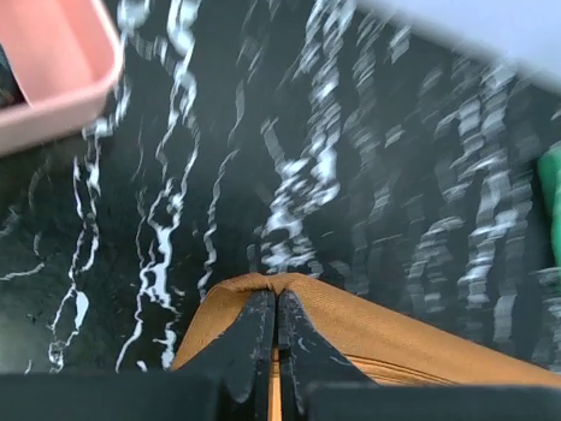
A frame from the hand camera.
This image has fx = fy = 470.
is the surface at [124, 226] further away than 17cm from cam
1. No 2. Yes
2. Yes

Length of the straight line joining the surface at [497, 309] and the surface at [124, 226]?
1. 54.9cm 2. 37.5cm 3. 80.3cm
2. 37.5cm

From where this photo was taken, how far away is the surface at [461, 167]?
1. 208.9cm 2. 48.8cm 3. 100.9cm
2. 48.8cm

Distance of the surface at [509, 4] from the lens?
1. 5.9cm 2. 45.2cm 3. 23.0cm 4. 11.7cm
2. 45.2cm

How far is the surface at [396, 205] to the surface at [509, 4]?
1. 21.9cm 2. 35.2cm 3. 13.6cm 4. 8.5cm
1. 21.9cm

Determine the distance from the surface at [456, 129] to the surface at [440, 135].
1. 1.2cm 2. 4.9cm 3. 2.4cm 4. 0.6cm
3. 2.4cm

